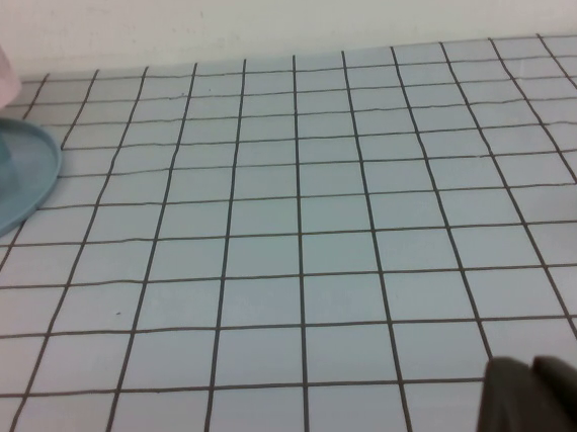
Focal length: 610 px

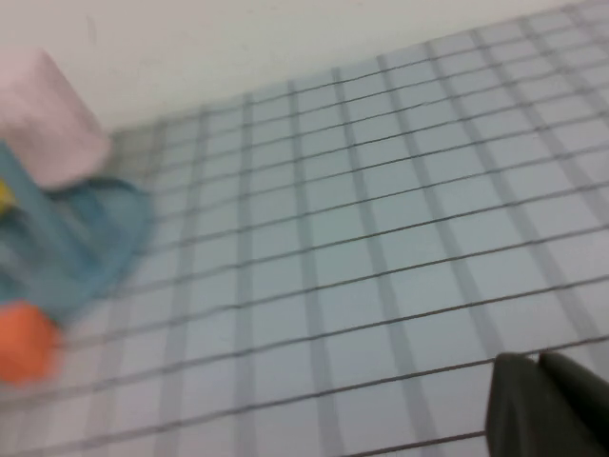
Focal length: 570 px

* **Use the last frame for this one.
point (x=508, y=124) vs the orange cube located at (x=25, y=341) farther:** point (x=508, y=124)
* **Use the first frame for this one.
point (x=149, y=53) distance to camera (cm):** 57.4
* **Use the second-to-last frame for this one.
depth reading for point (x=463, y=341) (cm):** 32.2
